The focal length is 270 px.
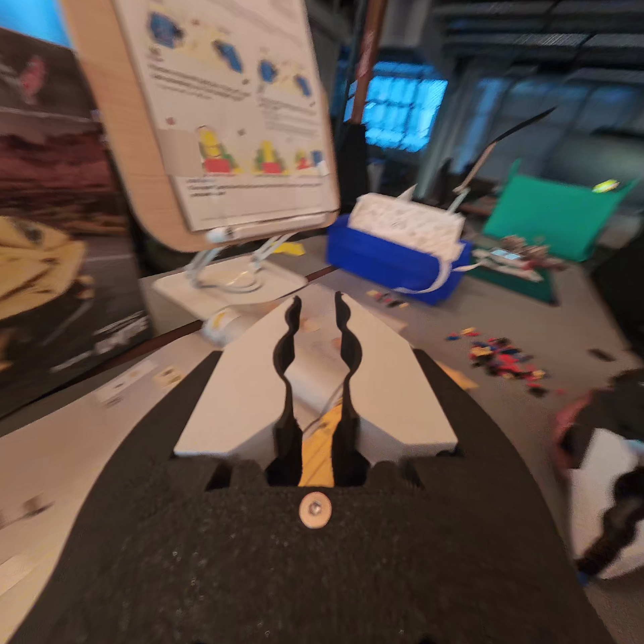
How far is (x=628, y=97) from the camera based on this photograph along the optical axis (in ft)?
14.135

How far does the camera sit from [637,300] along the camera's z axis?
0.948 m

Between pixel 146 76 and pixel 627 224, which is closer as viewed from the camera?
pixel 146 76

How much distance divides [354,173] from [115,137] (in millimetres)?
1408

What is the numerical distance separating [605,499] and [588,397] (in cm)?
11.9

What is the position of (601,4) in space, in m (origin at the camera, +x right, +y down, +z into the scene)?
(3.326, -3.772, 3.214)

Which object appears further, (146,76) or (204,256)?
(204,256)

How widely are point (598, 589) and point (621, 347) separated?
1.788 feet

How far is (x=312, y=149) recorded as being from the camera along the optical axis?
42.9 cm

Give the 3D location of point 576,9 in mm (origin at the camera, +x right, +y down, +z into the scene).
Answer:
(3144, -3867, 3344)

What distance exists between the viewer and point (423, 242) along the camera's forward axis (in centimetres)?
60.0

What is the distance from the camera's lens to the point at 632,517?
0.660 ft

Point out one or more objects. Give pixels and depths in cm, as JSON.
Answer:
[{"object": "lego set box", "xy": [52, 251], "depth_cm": 22.1}, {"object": "blue bin", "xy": [390, 261], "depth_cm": 55.1}, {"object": "instruction sheet", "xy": [230, 115], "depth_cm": 31.3}, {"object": "green box", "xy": [557, 216], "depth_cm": 111.0}]

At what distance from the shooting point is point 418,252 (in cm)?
50.8

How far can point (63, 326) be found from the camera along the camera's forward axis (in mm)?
245

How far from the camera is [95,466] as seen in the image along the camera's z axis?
0.681 ft

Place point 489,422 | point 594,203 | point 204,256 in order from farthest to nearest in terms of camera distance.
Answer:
point 594,203, point 204,256, point 489,422

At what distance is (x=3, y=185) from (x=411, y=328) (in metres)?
0.478
